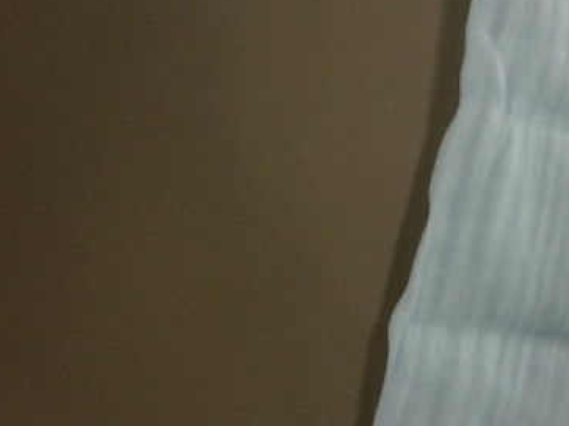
How far are the spot at (433, 292) and the spot at (370, 354) from each other in inches? -> 0.7 in
From the viewpoint of this shot, is the spot at (511, 118) under 3 in away? Answer yes or no. -> no
What's the distance between the spot at (521, 126) and the spot at (511, 118) in inches? -> 0.1 in
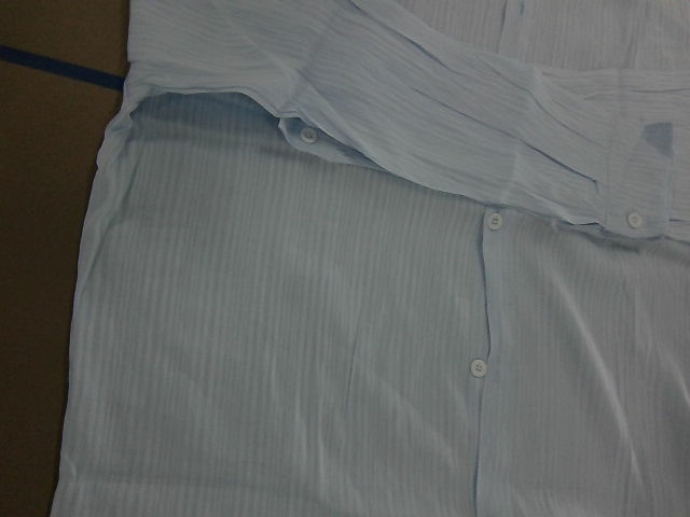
How far are the spot at (653, 285) and the spot at (100, 19) from each other in inches? -> 18.0 in
From the viewpoint of this shot, is the spot at (463, 101) under 24 in away? Answer yes or no. -> yes
What's the distance between the spot at (515, 237) and the spot at (230, 41) in inches? -> 9.9 in
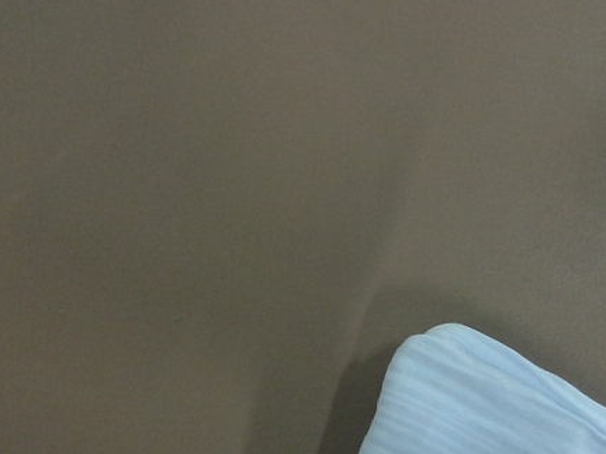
How far are the spot at (381, 131) and the spot at (568, 301) from each other in inches? -> 3.6 in
From the viewpoint of this shot, is the spot at (488, 437) under 20 in away? Answer yes or no. -> yes
What's the distance between the spot at (425, 28) and the spot at (168, 257) in inches? -> 5.2 in
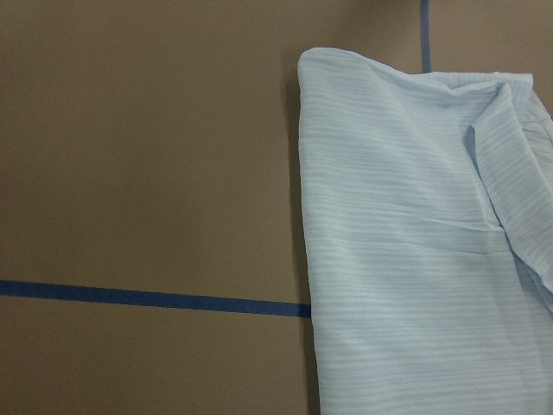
How far are the spot at (16, 249) and the spot at (20, 227) from each other in inches? -> 0.6 in
From the viewpoint of this shot, is the spot at (20, 227) under 20 in away? Answer yes or no. -> yes
What's the distance between the spot at (121, 24) and the spot at (350, 334) in inches? -> 12.4 in
